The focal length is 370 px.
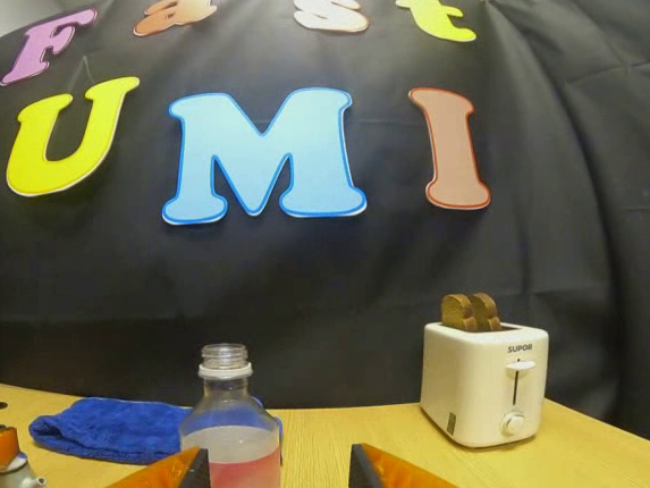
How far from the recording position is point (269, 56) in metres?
0.707

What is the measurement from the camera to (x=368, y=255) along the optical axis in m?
0.615

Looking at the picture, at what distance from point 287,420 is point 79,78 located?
0.981 metres

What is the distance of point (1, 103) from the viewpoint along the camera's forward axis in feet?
2.080

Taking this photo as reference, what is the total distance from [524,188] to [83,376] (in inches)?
38.24

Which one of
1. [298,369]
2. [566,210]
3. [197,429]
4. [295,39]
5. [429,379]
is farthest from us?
[295,39]

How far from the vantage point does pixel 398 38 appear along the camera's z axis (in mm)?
740

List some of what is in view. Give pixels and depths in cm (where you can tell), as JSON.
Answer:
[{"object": "black cloth wall", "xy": [626, 252]}, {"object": "white toaster", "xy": [484, 380], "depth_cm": 35.2}, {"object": "table", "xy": [626, 480]}, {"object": "water bottle", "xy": [233, 470]}]

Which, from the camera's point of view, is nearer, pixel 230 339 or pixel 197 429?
pixel 197 429

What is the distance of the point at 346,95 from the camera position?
68.6 centimetres

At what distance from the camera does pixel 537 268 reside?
617 millimetres

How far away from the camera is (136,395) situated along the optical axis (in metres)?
0.540

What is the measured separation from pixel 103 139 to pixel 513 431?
87.8 centimetres

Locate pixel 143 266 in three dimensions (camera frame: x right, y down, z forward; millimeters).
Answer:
(-319, 37, 582)

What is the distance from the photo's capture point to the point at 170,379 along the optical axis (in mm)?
549

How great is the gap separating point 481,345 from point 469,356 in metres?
0.023

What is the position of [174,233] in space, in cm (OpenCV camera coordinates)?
(-26.2, -2.7, 59.7)

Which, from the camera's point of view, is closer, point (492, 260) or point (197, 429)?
point (197, 429)
